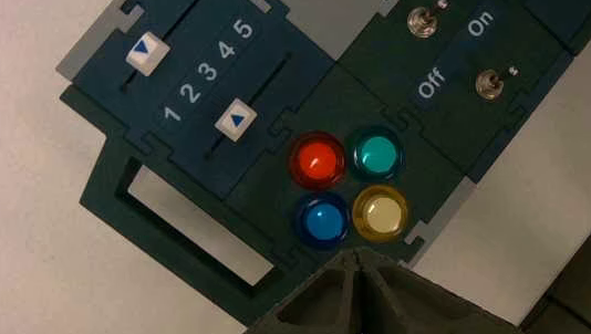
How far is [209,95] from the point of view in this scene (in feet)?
0.860

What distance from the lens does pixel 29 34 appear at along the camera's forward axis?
33.8 centimetres

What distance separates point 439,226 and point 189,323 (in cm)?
19.7

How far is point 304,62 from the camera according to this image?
0.267 meters

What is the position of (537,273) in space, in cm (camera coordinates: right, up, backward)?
(19.7, -8.7, -37.4)

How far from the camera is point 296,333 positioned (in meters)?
0.084

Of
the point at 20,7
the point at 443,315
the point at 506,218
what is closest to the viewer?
the point at 443,315

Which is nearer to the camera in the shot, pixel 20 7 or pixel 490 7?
pixel 490 7

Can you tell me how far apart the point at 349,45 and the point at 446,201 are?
106 mm

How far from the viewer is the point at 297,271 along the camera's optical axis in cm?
26.8

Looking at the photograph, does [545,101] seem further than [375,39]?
Yes

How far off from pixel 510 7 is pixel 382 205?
0.140 meters

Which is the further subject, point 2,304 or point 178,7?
point 2,304

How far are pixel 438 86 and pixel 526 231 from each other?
0.173 metres

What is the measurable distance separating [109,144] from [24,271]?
0.494 ft

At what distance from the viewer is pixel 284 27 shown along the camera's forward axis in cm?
26.6

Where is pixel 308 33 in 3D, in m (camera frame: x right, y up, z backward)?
(0.008, 0.073, -0.267)

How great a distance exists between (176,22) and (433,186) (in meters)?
0.168

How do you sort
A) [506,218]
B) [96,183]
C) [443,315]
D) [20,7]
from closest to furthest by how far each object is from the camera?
1. [443,315]
2. [96,183]
3. [20,7]
4. [506,218]

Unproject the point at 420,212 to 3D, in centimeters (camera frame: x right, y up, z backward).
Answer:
(7.3, -2.7, -27.4)

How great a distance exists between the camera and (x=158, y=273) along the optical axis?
0.350 m

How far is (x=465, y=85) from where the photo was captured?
10.84 inches

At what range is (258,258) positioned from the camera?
1.115 feet
